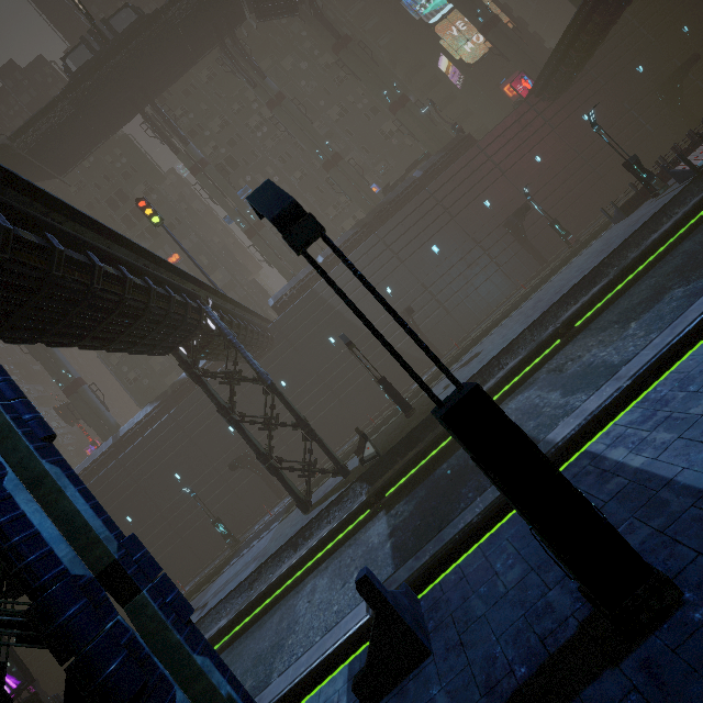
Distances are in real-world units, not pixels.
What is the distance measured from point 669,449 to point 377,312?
2690 centimetres

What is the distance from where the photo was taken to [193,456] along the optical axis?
3061cm

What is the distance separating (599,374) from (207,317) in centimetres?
1736

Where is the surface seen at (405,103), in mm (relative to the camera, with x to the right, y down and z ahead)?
(5612, -25567, 36281)

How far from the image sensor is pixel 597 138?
3102 centimetres

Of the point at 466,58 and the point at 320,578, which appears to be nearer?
the point at 320,578

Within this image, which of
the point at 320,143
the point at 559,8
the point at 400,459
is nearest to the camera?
the point at 400,459

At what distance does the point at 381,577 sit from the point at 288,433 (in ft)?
71.7

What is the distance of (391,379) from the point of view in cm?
3045

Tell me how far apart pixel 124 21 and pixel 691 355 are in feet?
223

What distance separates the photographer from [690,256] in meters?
11.9

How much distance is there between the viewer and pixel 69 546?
153 inches

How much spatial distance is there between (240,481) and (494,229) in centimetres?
3113

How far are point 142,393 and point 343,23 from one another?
166 ft

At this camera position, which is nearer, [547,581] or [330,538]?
[547,581]

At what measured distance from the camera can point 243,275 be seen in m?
45.7

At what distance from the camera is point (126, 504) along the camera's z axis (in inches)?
1195

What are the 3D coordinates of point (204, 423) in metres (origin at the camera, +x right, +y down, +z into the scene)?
(-12.83, 6.29, 30.75)

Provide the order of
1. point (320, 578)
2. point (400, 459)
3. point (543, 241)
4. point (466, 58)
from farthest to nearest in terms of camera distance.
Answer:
1. point (466, 58)
2. point (543, 241)
3. point (400, 459)
4. point (320, 578)

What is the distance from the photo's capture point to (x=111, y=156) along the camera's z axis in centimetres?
4450

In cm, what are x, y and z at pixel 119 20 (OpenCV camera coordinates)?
(-3007, -4287, 4550)

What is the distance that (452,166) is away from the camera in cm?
3125

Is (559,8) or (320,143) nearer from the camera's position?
(320,143)
